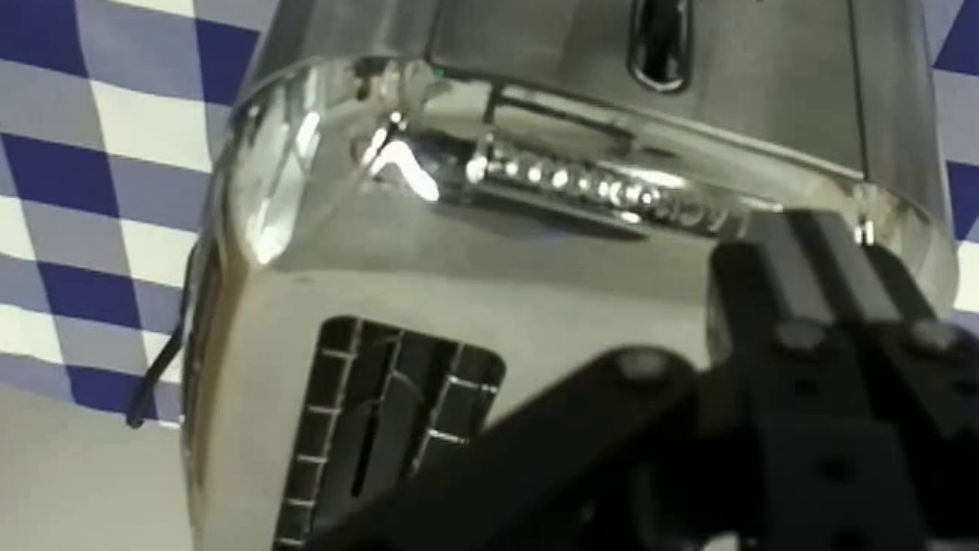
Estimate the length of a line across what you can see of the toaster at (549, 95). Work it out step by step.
Actual size ≈ 14.4 cm
Opposite edges: (226, 141), (925, 43)
Size in pixels = √((925 − 226)² + (141 − 43)²) = 706 px
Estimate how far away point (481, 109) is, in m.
0.190
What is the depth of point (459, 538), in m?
0.093
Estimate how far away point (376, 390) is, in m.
0.235
